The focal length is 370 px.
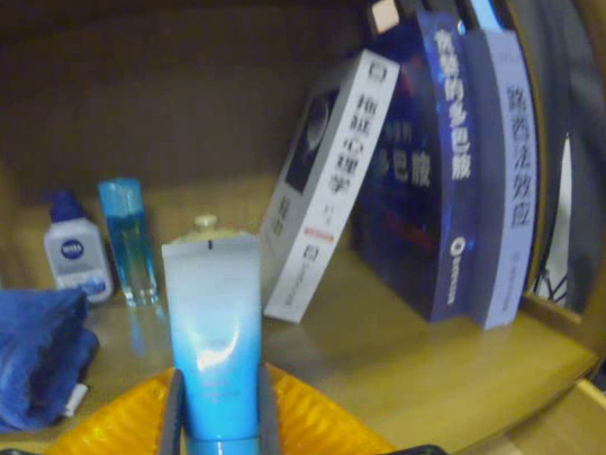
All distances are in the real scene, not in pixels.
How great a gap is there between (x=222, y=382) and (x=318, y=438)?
0.162 feet

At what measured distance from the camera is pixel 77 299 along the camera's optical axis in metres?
0.237

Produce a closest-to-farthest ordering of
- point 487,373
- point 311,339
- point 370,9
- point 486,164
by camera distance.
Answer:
point 487,373 → point 486,164 → point 311,339 → point 370,9

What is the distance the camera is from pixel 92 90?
0.338 m

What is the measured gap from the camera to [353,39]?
42.0 centimetres

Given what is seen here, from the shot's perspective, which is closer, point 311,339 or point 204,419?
point 204,419

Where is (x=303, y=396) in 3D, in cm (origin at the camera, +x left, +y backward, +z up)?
(-0.3, -11.4, -6.6)

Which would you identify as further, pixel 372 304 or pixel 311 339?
pixel 372 304

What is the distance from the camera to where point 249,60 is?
1.273 ft

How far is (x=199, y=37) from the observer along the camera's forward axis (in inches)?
14.30

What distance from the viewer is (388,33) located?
10.00 inches

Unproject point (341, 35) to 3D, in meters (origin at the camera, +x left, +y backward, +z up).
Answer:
(-0.063, -0.415, 0.280)

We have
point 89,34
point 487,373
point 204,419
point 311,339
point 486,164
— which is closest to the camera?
point 204,419

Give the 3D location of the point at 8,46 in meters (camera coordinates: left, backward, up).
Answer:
(0.335, -0.283, 0.259)

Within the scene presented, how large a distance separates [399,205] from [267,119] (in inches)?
7.80

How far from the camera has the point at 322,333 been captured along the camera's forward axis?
0.910 ft

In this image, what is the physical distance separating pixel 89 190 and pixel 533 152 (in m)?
0.428

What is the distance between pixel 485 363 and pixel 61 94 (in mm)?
498

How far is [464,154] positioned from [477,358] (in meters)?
0.160

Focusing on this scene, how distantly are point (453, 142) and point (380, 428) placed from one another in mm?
209

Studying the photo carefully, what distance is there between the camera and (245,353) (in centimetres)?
12.9

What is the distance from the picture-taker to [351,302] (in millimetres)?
327
